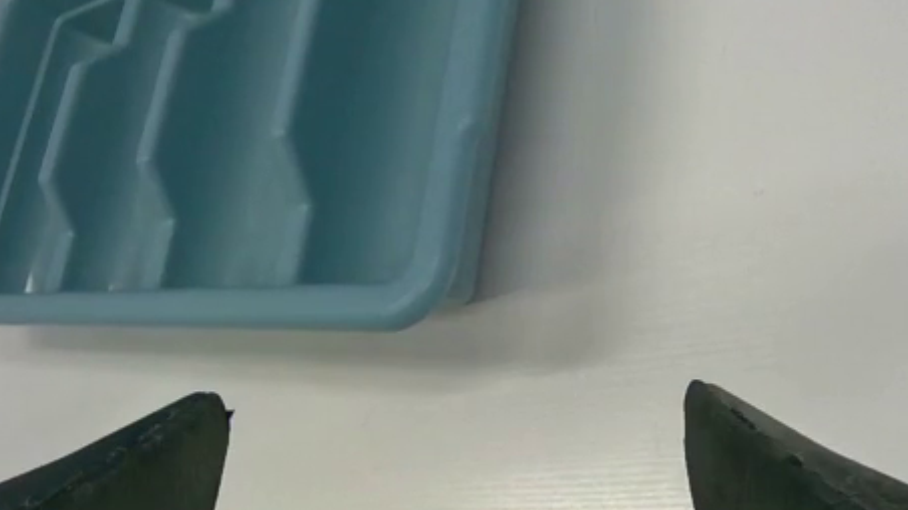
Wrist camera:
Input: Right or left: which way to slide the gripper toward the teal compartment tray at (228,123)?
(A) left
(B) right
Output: A
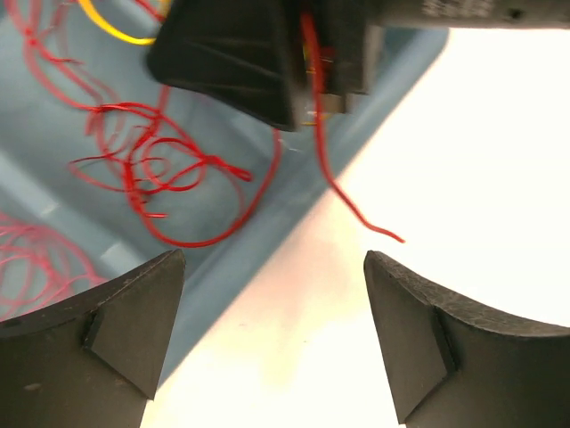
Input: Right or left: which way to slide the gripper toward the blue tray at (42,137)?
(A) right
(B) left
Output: B
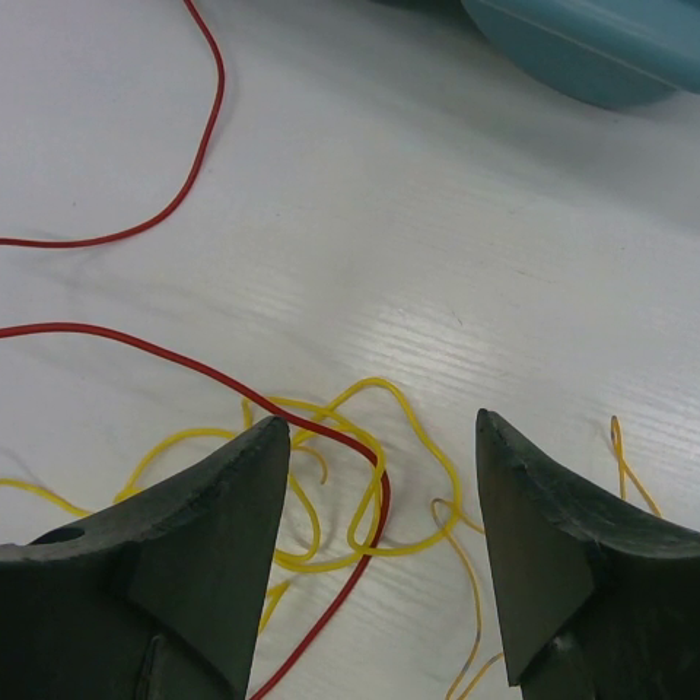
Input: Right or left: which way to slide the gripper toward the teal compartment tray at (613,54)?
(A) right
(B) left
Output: A
